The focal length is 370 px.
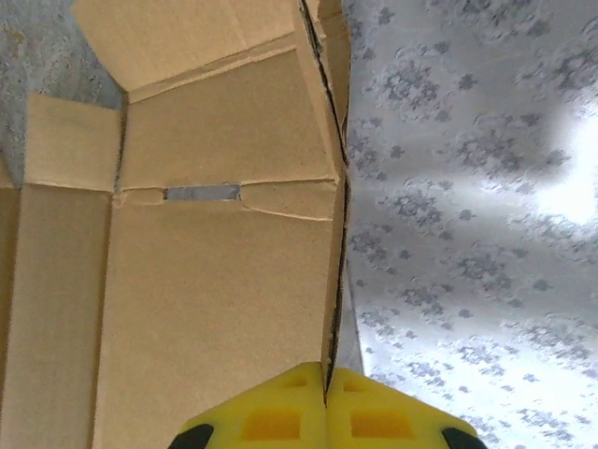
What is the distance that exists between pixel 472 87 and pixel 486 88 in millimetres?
10

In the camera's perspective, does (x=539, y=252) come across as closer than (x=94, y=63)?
No

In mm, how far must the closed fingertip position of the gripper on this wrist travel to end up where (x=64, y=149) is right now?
198

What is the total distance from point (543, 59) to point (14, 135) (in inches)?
13.03

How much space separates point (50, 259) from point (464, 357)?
1.394 feet

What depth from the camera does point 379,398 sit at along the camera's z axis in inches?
2.88

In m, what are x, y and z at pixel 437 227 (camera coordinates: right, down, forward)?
(0.135, 0.003, 0.368)

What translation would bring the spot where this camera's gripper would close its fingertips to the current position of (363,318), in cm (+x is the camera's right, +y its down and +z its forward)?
(8.2, 9.6, 42.1)

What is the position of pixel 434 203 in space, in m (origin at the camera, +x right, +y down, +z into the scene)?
(0.127, -0.021, 0.357)

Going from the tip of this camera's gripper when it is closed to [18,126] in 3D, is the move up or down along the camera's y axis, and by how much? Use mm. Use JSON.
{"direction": "up", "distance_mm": 88}

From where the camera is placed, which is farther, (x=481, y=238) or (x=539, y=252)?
(x=481, y=238)

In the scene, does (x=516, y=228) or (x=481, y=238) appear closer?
(x=516, y=228)

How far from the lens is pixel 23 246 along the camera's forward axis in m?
0.202

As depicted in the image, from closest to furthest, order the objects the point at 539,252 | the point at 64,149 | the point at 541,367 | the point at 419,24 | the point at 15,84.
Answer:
the point at 15,84 → the point at 64,149 → the point at 419,24 → the point at 539,252 → the point at 541,367

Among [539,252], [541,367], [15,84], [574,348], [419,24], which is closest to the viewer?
[15,84]

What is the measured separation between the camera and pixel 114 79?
22.4cm

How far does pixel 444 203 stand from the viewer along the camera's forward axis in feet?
1.149

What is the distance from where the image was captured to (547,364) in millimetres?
366

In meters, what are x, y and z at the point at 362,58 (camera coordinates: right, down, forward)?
(0.053, -0.151, 0.330)

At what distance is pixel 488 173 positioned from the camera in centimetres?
31.0

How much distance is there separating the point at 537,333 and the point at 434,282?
4.19 inches

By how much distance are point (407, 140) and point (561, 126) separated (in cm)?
12.0

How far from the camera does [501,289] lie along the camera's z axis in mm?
357

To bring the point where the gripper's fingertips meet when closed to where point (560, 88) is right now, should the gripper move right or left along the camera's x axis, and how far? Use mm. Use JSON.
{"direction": "right", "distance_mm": 177}

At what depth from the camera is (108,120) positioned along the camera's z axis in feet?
0.735

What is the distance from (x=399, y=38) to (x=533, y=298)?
0.866ft

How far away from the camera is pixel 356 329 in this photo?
53.8cm
